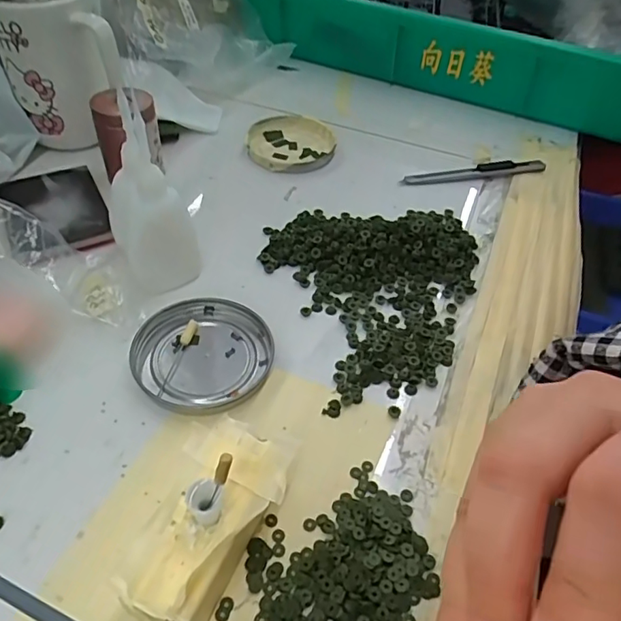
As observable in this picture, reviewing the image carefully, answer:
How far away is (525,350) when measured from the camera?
322mm

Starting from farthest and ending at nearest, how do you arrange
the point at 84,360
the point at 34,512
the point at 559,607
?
the point at 84,360
the point at 34,512
the point at 559,607

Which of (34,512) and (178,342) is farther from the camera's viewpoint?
(178,342)

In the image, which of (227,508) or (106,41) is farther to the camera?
(106,41)

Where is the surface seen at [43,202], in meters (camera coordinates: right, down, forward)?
(-0.198, -0.080, 0.393)

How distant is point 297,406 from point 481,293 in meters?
0.151

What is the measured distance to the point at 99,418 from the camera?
0.922 ft

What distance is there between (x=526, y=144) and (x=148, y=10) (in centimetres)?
37.3

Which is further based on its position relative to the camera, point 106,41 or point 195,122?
point 195,122

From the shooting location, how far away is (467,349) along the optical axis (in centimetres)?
32.5

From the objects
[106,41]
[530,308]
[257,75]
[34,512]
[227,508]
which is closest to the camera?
[227,508]

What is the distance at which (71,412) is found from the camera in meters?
0.283

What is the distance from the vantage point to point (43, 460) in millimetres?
264

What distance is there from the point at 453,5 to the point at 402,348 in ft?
1.587

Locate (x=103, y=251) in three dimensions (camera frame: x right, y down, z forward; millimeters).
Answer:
(-141, -40, 361)

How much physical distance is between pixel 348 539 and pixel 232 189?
0.295m

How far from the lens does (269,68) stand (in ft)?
1.905

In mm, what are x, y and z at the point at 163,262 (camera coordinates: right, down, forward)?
(-94, -31, 339)

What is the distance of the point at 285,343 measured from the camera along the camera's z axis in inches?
12.67

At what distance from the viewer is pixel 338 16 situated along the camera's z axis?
1.760 feet

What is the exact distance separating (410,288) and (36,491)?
0.248 m

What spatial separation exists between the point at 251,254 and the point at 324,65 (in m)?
0.328

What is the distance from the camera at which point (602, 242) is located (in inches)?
40.00
